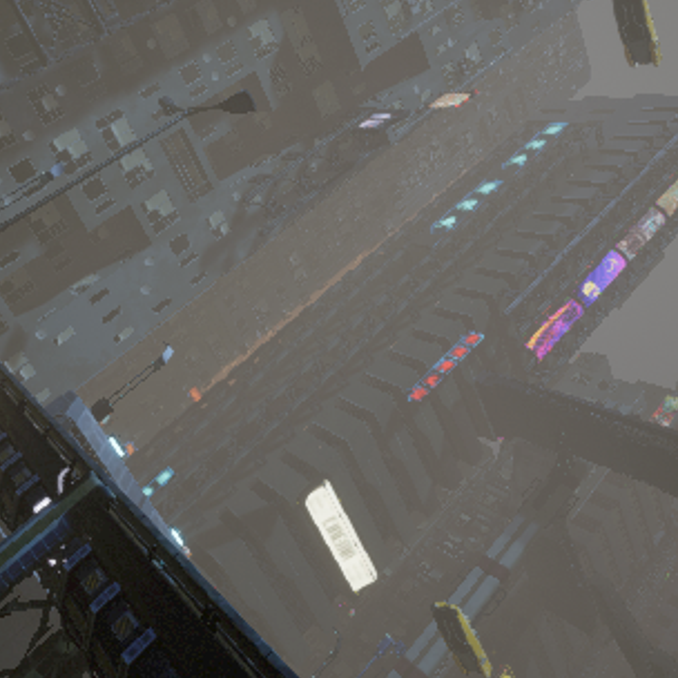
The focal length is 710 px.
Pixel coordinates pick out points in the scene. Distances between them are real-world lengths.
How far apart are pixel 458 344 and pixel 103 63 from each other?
35.3 metres

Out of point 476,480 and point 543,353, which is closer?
point 543,353

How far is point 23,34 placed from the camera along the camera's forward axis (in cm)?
3392

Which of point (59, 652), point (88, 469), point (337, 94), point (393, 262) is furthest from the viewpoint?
point (393, 262)

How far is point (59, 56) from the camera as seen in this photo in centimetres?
3408

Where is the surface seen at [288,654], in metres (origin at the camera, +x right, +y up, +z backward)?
(-3.90, -21.67, -55.20)

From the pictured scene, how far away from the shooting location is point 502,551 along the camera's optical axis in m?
55.7

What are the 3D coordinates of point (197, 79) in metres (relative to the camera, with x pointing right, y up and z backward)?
(-8.95, 16.43, -42.29)

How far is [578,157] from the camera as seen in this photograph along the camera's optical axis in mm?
73974

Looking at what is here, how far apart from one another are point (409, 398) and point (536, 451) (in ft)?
44.1

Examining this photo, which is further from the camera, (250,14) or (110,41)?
(250,14)

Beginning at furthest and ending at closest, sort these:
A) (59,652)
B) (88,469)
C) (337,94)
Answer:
(337,94)
(88,469)
(59,652)

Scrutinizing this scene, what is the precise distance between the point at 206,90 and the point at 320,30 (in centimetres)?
992

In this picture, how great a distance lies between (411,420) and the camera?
58772 mm

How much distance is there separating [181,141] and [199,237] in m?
6.29

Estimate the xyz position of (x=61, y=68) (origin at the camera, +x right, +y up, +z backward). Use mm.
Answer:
(-15591, 15176, -36824)

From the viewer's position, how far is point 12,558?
45.6 ft

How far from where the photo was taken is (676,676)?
58.0 metres

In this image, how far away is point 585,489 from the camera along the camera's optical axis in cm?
7580

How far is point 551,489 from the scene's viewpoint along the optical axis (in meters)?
57.5

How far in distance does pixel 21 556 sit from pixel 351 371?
46.7m

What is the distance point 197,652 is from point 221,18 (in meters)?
40.4

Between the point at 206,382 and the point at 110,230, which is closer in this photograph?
the point at 110,230
